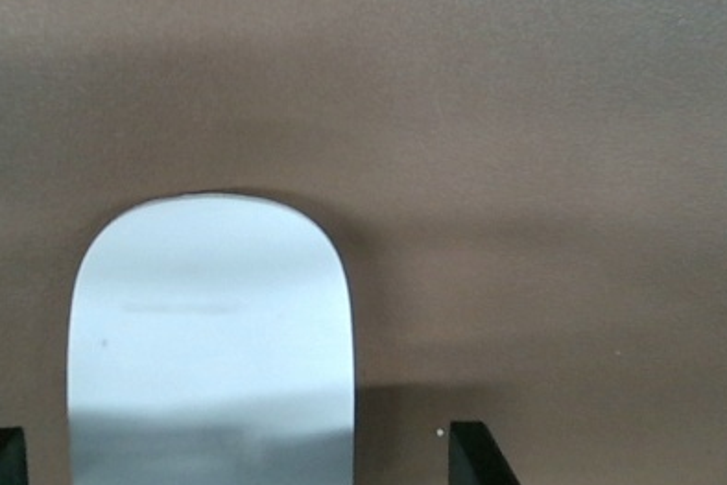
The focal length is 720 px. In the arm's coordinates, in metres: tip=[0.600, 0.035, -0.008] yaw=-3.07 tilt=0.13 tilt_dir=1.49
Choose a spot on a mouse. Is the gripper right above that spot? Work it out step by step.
Mouse: at (213, 410)
Spot straight below the gripper: (241, 438)
Gap right in the image: about -0.004 m
Gap up in the image: about 0.017 m
Image right, in the arm's axes = (cos(yaw), sin(yaw)) = (cos(-3.07), sin(-3.07)) = (-0.997, -0.072)
Image up, in the arm's axes = (-sin(yaw), cos(yaw)) = (0.072, -0.997)
Move = gap right * image right + gap up * image up = -0.004 * (-0.997, -0.072) + 0.017 * (0.072, -0.997) = (0.005, -0.017) m
Goal = tip + move = (0.600, 0.035) + (0.005, -0.017) = (0.605, 0.018) m
Length of the move = sqrt(0.005^2 + (-0.017)^2) = 0.018 m
Lined up (within 0.02 m)? 0.018 < 0.02, so yes
